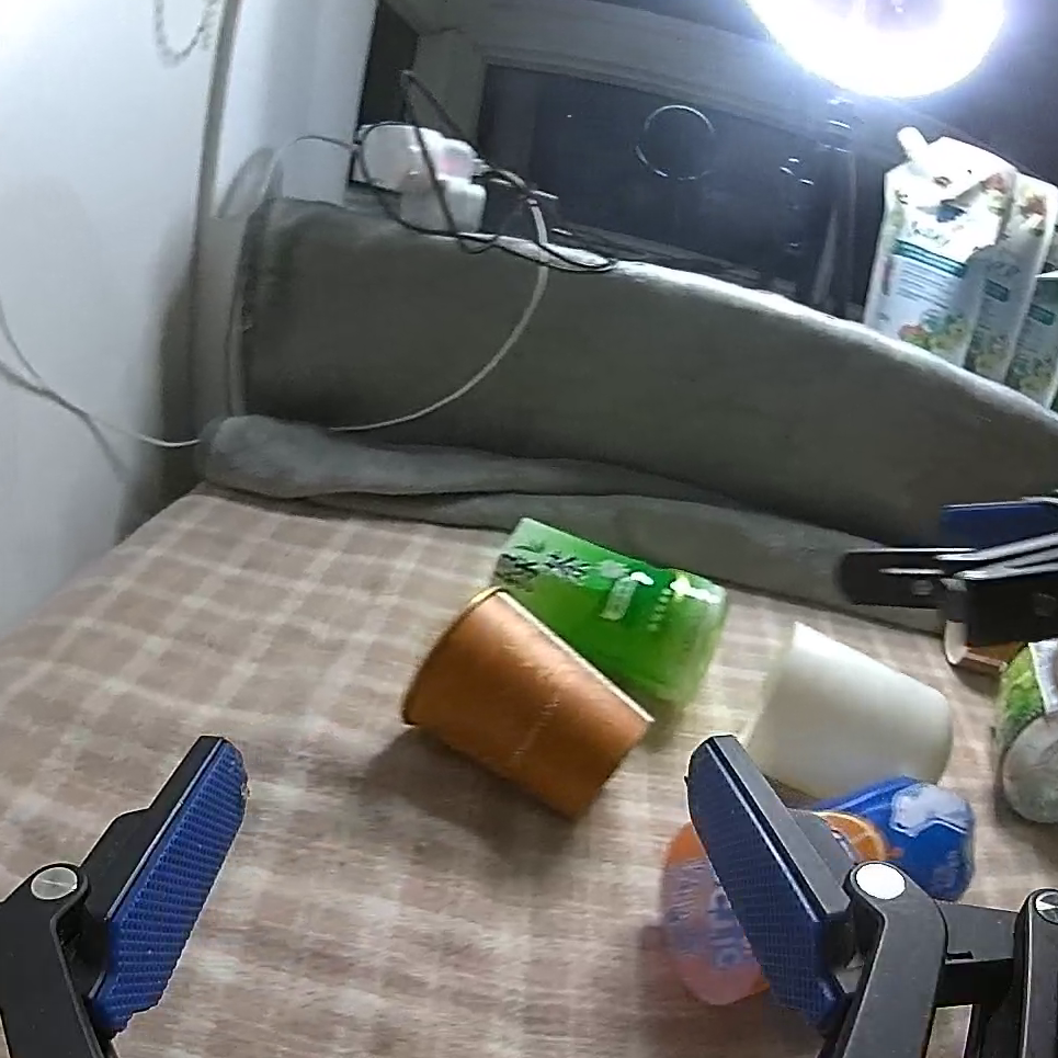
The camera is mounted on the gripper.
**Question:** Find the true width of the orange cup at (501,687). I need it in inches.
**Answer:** 2.2 inches

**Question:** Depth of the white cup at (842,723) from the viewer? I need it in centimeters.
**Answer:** 25.2 centimeters

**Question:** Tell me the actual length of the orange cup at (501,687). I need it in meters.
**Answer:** 0.082 meters

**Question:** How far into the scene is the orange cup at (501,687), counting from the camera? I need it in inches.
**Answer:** 9.7 inches

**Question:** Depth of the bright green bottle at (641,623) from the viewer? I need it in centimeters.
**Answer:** 31.0 centimeters

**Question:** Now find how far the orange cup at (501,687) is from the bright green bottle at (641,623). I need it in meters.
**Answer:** 0.095 meters

